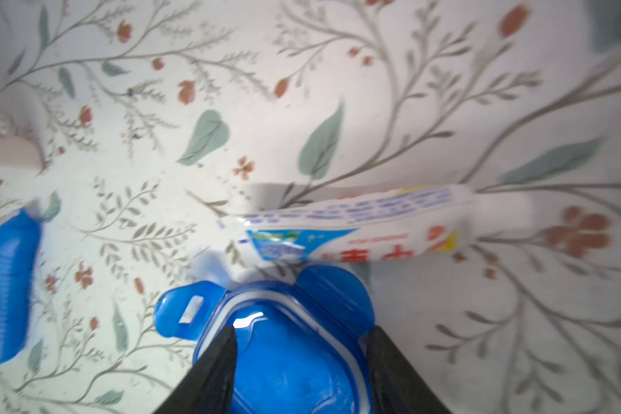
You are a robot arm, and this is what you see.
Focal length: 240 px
> What's the left-right separation from the fingertips to the small toothpaste tube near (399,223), in cm? Digits only. Use signs: + is right.
+3.3
> Would a 20 centimeters advance of the TCP along its approach vector fall short of the floral table cover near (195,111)?
no
> Would you say the floral table cover is left or right of the gripper?
left
> In gripper-forward terms, how far away is the small toothpaste tube from the tips, in cm? Digits only.
0.7
